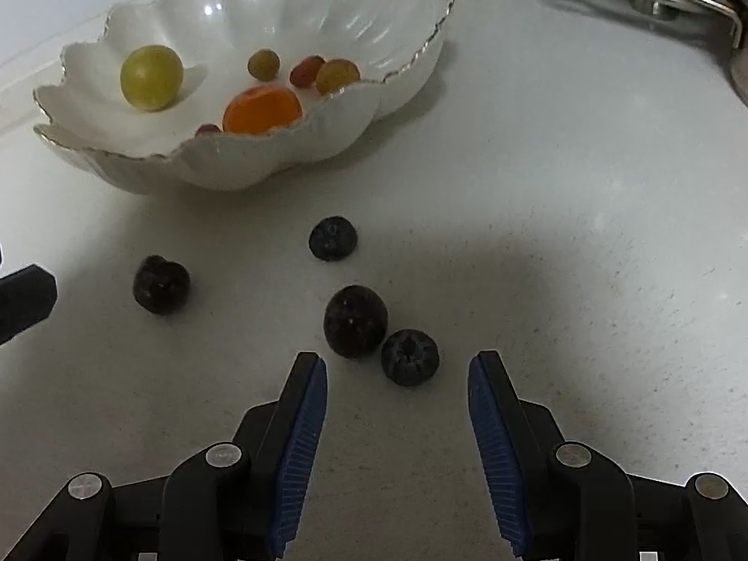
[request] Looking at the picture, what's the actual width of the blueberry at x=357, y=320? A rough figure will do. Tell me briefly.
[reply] Maybe 1 inch.
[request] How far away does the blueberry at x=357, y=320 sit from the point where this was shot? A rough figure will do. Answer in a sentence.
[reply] The depth is 7 inches.
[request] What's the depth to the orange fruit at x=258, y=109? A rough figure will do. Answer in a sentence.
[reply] It's 10 inches away.
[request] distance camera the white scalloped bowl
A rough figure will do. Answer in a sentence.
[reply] Its depth is about 14 inches.
